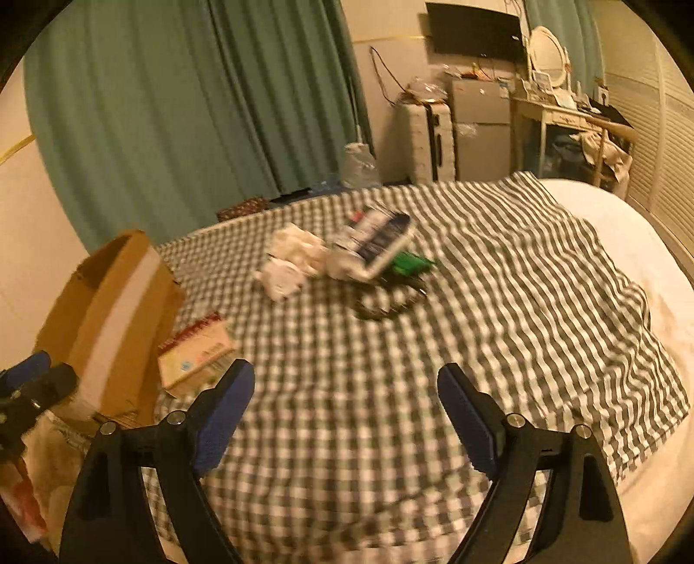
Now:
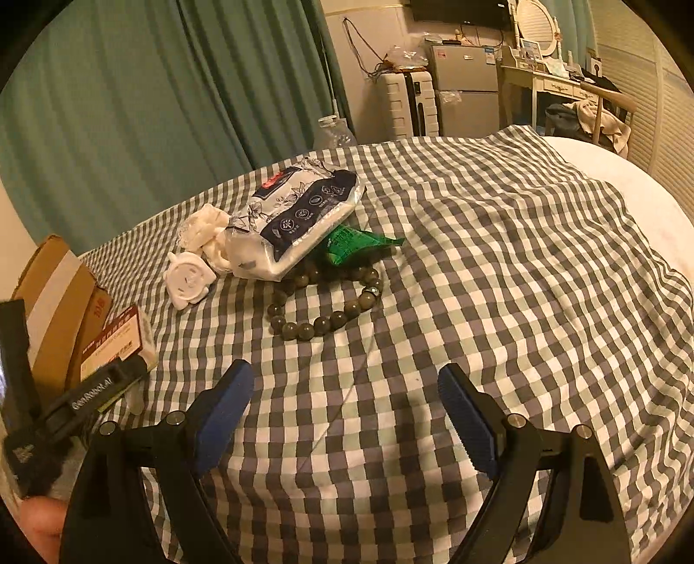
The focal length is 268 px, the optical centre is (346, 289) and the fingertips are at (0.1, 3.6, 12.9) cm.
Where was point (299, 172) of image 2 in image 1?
[372, 211]
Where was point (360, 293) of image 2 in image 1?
[413, 292]
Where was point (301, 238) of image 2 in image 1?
[380, 256]
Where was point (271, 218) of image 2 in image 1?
[360, 241]
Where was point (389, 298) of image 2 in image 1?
[433, 296]
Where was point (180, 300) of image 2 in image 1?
[277, 293]
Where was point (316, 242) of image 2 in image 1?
[389, 259]
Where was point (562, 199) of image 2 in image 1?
[546, 235]
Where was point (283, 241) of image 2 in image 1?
[370, 256]
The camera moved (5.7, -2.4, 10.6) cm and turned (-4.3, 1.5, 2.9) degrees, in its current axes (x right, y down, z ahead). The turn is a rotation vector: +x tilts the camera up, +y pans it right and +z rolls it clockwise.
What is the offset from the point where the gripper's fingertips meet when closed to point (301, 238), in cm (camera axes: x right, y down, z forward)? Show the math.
Match in image 1: (380, 256)
Lens distortion: small
Corrected for the turn = (380, 256) rotated by (4.3, -1.5, -2.9) degrees = (371, 234)
Disparity in x = 371 − 301 = 70 px
Pixels from centre = 371 − 346 = 25 px
Depth = (focal length × move right − pixels from centre × move ahead) / disparity = (268 × 5.7 − 25 × 10.6) / 70 = (1527.6 − 265) / 70 = 1262.6 / 70 = 18.0 cm
Right of the camera = (x − centre x) × depth / focal length = (301 − 346) × 18.0 / 268 = -3.0 cm
Down from the camera = (y − centre y) × depth / focal length = (238 − 289) × 18.0 / 268 = -3.4 cm
Offset = (right, down, depth) − fingertips = (-3.0, -3.4, 18.0) − (0.1, 3.6, 12.9) = (-3.1, -7.0, 5.1) cm
Would the fingertips close on that exact spot? no
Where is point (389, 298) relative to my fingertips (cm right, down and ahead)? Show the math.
Match in image 1: (433, 296)
Lens distortion: too large to triangulate
Estimated depth ≈ 17.4 cm
Right of the camera = (x − centre x) × depth / focal length = (389 − 346) × 17.4 / 268 = 2.8 cm
Down from the camera = (y − centre y) × depth / focal length = (298 − 289) × 17.4 / 268 = 0.6 cm
Offset = (right, down, depth) − fingertips = (2.8, 0.6, 17.4) − (0.1, 3.6, 12.9) = (2.7, -3.0, 4.5) cm
Would the fingertips close on that exact spot? no
